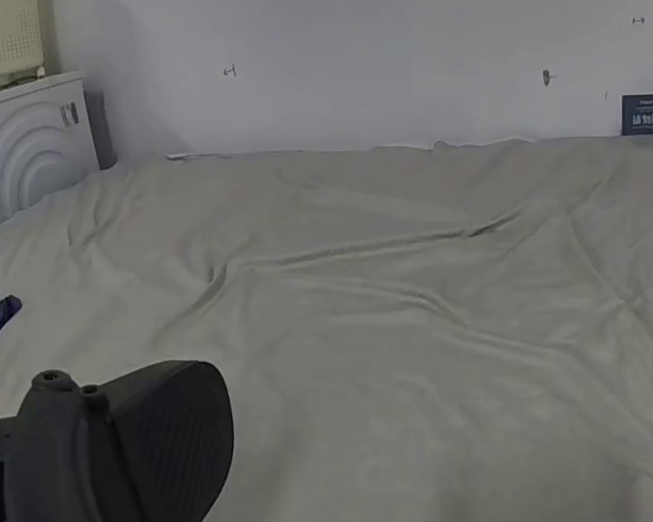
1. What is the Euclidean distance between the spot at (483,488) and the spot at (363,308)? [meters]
About 0.297m
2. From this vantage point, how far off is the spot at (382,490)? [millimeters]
About 378mm
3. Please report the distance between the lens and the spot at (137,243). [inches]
About 34.8in
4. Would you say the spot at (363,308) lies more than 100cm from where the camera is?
Nope
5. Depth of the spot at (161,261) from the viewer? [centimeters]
About 80.3cm
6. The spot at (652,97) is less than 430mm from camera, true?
Nope
